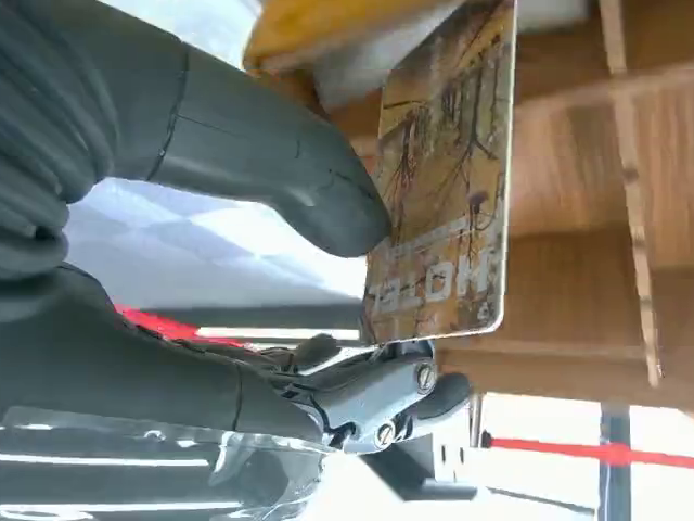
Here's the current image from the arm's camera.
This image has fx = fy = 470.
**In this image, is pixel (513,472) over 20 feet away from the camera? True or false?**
false

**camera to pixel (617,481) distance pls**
8.2 feet

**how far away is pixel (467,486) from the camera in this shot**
4.0 feet

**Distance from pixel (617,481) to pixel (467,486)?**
6.2 feet

